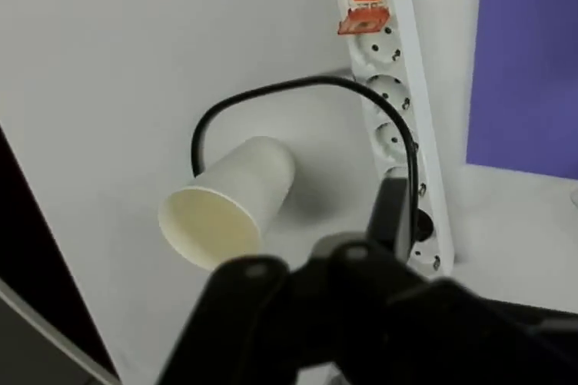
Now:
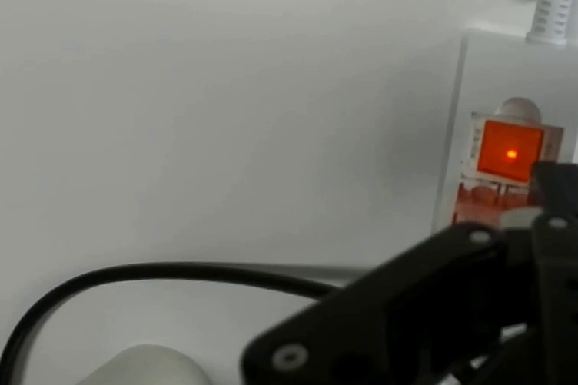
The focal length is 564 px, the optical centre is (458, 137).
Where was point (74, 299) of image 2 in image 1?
[212, 121]
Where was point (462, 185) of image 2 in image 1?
[350, 9]
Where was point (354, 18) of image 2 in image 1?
out of view
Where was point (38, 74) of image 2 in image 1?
[153, 12]
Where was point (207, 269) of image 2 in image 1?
[265, 89]
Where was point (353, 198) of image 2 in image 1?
[318, 33]
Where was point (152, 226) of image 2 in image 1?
[232, 74]
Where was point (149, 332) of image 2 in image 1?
[252, 129]
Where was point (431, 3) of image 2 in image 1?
out of view
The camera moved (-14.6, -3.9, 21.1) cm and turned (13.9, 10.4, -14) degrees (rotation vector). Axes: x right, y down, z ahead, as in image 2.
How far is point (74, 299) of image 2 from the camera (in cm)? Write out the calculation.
Same point in image 1: (212, 121)
Lens distortion: small
With the camera's turn undone = (212, 121) rotated by (-13.9, -10.4, 14) degrees = (71, 184)
Shift in y = 184 − 299 = -115 px
Pixels from centre = 184 − 137 = 47 px
Depth = (focal length × move down − pixels from centre × move ahead) / shift = (564 × (-3.9) − 47 × 21.1) / (-115) = (-2199.6 − 991.7) / (-115) = -3191.3 / (-115) = 27.8 cm
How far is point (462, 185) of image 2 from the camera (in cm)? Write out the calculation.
Same point in image 1: (350, 9)
Lens distortion: small
With the camera's turn undone = (350, 9) rotated by (-13.9, -10.4, 14) degrees = (263, 109)
Shift in x = 263 − 462 = -199 px
Pixels from centre = 263 − 458 = -195 px
Depth = (focal length × move right − pixels from centre × move ahead) / shift = (564 × (-14.6) − (-195) × 21.1) / (-199) = (-8234.4 − (-4114.5)) / (-199) = -4119.9 / (-199) = 20.7 cm
